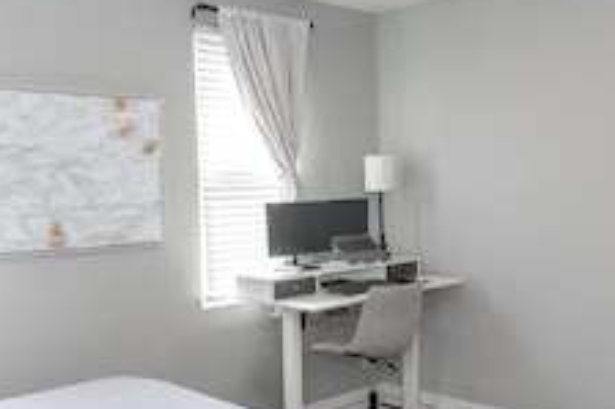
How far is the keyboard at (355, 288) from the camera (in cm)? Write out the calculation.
Opposite edges: (326, 282), (387, 282)
True size: about 34.2 cm
Apparent size = 387 - 326 = 61 px
Focal length: about 760 px
Depth = focal length * true size / apparent size = 760 * 34.2 / 61 = 426.1 cm
